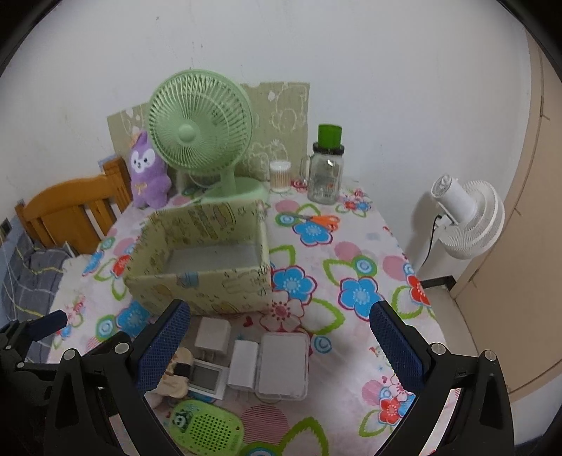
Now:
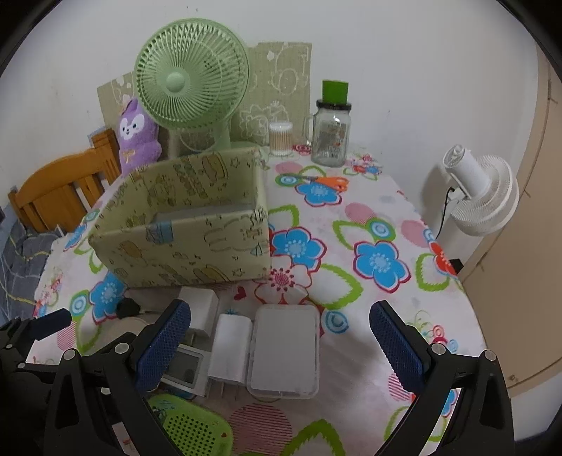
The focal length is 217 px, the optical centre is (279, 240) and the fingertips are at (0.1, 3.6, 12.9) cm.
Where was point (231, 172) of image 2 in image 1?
[238, 219]
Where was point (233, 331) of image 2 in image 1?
[245, 352]
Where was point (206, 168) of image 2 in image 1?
[217, 215]
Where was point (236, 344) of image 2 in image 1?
[247, 361]
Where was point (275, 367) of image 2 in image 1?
[275, 377]
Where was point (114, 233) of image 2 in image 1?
[148, 277]
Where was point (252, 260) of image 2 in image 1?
[258, 299]
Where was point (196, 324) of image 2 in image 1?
[215, 346]
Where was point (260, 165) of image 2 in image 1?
[263, 218]
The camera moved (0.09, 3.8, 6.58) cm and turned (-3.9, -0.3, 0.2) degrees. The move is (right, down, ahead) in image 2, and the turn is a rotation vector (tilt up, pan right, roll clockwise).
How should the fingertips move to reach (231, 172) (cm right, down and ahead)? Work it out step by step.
Same point in image 1: (238, 219)
Lens distortion: too large to triangulate
Depth ≈ 30.0 cm
Right of the camera ≈ -7.0 cm
Down from the camera ≈ -10.0 cm
From the fingertips = (right, down, depth) − fingertips = (-7.0, -10.0, 30.0) − (0.1, 3.6, 12.9) = (-7.1, -13.6, 17.1) cm
Would closing now pinch that exact spot? no
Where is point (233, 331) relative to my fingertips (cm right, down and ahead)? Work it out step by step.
Same point in image 1: (245, 352)
Lens distortion: too large to triangulate
Depth ≈ 16.5 cm
Right of the camera ≈ -3.8 cm
Down from the camera ≈ 7.6 cm
From the fingertips = (right, down, depth) − fingertips = (-3.8, 7.6, 16.5) − (0.1, 3.6, 12.9) = (-3.9, 4.0, 3.6) cm
Would closing now pinch that exact spot? no
